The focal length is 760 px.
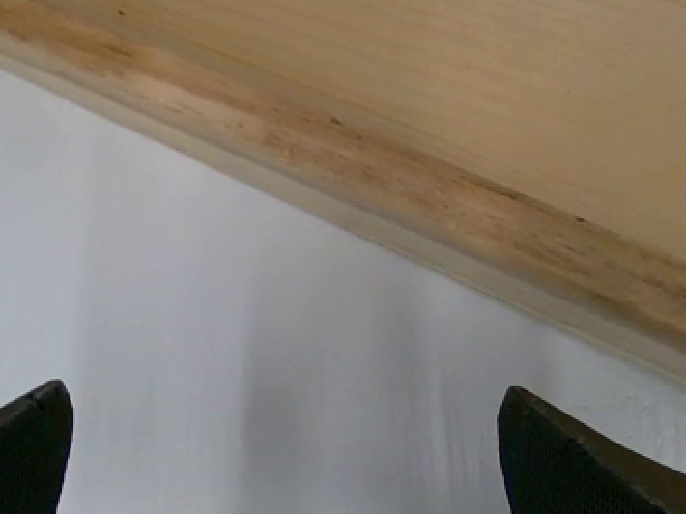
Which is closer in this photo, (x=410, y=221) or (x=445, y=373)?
(x=410, y=221)

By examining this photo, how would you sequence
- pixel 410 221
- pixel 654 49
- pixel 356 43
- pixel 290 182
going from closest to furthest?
pixel 410 221 < pixel 290 182 < pixel 654 49 < pixel 356 43

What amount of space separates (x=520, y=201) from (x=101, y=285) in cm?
14.6

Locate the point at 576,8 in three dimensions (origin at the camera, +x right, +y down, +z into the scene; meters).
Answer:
(0.069, -0.073, 0.233)

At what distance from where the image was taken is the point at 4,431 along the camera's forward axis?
11.3 cm

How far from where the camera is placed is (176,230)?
250 millimetres

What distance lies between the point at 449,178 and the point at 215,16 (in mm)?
126

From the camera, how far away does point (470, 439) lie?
211mm

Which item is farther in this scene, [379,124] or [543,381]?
[379,124]

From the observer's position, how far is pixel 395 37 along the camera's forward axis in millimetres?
245

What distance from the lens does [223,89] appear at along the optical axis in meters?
0.200

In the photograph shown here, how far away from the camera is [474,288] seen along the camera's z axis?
0.726 ft

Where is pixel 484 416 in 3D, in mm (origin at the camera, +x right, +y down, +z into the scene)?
(39, 45, 212)

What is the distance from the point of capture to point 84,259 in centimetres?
25.5

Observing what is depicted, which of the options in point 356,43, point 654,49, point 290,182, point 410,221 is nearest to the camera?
point 410,221

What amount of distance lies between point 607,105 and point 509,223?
72mm

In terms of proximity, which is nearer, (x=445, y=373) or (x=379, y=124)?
(x=445, y=373)

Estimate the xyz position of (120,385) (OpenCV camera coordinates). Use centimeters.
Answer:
(-7.2, 4.2, 24.0)

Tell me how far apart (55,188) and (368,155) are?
135mm

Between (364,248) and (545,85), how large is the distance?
7.1 cm

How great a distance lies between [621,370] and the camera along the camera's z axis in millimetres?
207

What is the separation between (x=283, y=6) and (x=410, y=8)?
0.141 feet

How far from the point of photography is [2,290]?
10.24 inches
